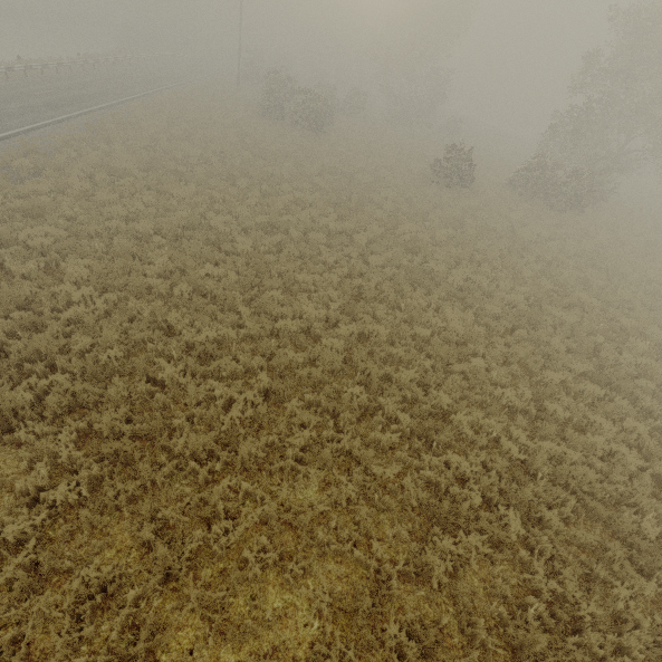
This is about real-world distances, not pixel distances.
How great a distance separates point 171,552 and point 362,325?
6.98 m

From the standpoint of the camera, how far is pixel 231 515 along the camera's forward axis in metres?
5.73

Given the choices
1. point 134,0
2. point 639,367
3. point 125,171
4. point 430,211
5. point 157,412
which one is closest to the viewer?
point 157,412

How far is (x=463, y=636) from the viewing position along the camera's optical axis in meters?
5.40

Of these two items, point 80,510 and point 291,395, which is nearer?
point 80,510

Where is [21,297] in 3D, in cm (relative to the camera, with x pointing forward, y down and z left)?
(886, -82, 767)

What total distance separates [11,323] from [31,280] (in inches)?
87.1

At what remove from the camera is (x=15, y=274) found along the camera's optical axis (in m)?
9.68

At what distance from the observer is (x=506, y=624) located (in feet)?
18.2

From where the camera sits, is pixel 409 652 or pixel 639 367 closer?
pixel 409 652

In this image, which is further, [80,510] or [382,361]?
[382,361]

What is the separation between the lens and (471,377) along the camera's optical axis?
9.57m

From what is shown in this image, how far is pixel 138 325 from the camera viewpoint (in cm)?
897

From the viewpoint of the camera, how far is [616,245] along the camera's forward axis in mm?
20738

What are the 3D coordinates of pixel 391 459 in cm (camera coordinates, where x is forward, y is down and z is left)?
(759, 275, -129)

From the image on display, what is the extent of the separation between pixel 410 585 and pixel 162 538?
13.2 ft

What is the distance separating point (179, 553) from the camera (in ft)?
17.6

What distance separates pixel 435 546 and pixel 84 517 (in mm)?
5660

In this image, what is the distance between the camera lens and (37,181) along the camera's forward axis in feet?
45.1

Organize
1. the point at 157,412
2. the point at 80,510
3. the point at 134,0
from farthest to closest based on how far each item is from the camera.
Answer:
1. the point at 134,0
2. the point at 157,412
3. the point at 80,510

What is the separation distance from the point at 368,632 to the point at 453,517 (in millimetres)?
2217
